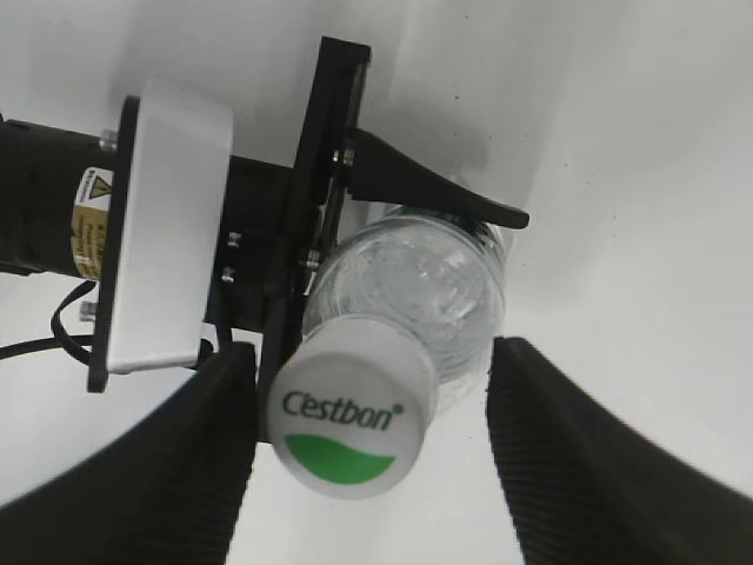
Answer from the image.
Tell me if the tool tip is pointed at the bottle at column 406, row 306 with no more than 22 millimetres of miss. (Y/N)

Y

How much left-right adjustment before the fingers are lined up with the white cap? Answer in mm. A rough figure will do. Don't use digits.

four millimetres to the left

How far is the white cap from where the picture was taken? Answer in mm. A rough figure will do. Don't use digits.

ninety-six millimetres

